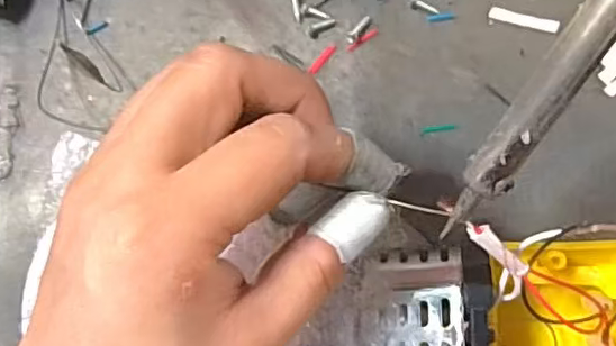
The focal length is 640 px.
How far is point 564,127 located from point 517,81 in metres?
0.027

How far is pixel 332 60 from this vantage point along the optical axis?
0.285 meters

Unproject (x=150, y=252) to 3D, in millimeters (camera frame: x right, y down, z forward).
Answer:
(-36, 18, 141)

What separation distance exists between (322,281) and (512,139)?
0.065 m

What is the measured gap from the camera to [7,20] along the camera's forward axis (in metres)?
0.303

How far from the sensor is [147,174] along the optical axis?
15.4 cm

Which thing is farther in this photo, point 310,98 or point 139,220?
point 310,98

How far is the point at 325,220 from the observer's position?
0.174 meters

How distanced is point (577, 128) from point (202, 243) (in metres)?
0.185

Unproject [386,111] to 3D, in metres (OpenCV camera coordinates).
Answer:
(0.033, -0.026, 0.280)

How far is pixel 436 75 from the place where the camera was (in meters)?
0.280

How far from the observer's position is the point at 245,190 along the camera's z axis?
0.150m

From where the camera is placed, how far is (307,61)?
0.287 meters

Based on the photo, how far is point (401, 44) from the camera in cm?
28.4

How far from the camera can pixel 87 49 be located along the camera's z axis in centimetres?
29.1

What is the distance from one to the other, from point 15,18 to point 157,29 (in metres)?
0.073

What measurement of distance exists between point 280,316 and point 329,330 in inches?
2.37

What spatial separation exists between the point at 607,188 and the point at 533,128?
0.110m

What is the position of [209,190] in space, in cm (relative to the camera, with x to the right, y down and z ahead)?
(-2.3, 0.4, 14.8)
